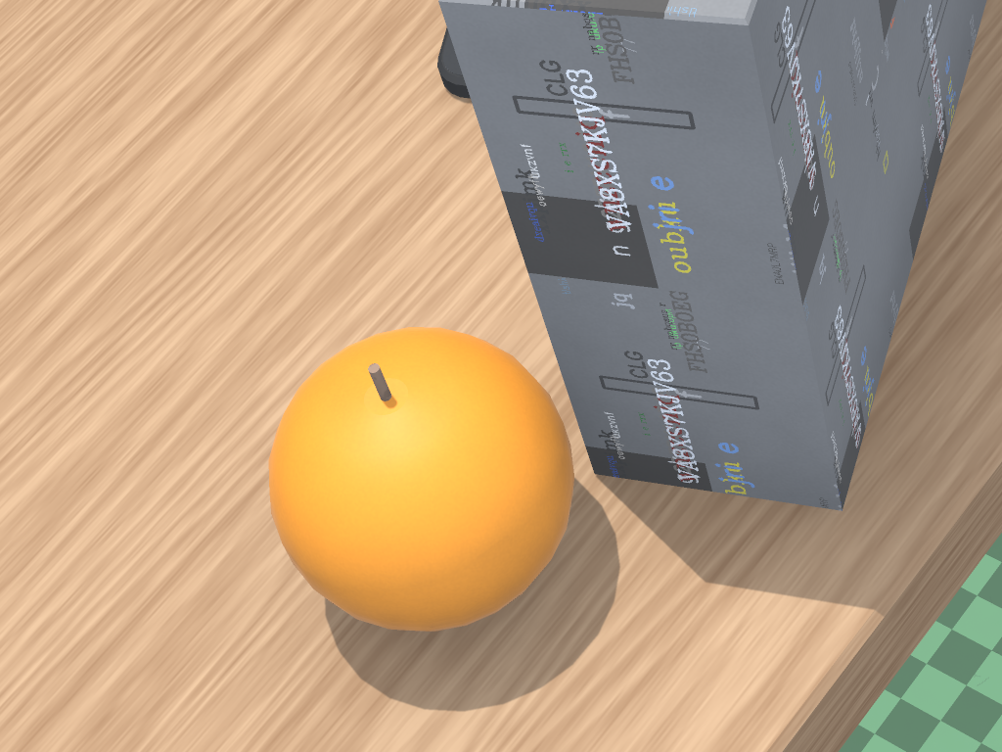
**Is the spot at pixel (156, 94) nearer than 100 cm to the camera or not? (yes/no)**
Yes.

**Is the spot at pixel (777, 498) nearer than 30 cm to the camera or not? (yes/no)**
No.

**Is the spot at pixel (327, 638) nearer than 83 cm to the camera or not? (yes/no)**
Yes.

**Is the spot at pixel (401, 293) nearer than 50 cm to the camera or not? (yes/no)**
No.

**Is the spot at pixel (832, 125) nearer than 40 cm to the camera or not? (yes/no)**
No.

**Is the spot at pixel (466, 109) nearer than 100 cm to the camera or not? (yes/no)**
Yes.

**What's the camera's distance to the spot at pixel (542, 291) in cm? No need to be exact.**
The depth of the spot at pixel (542, 291) is 52 cm.

